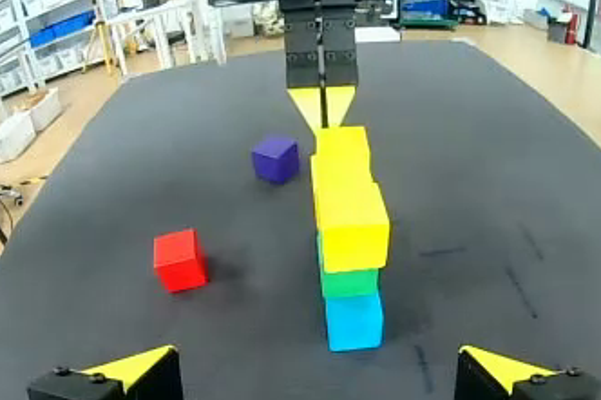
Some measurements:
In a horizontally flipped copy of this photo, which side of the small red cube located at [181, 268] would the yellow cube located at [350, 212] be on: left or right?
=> left
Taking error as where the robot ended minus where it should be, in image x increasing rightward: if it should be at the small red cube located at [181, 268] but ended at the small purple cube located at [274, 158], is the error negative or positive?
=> positive
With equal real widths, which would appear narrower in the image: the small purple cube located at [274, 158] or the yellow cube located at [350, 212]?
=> the small purple cube
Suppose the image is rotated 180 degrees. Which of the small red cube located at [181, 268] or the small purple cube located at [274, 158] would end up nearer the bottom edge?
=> the small purple cube
